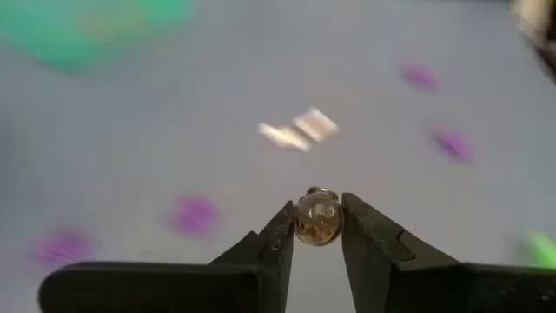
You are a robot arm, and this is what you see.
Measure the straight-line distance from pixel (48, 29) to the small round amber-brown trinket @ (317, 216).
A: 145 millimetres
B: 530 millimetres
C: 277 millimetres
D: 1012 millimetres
C
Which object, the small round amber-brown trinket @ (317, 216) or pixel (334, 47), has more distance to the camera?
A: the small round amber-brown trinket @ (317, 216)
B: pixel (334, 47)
B
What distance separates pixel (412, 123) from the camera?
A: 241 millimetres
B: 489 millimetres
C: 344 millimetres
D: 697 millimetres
A
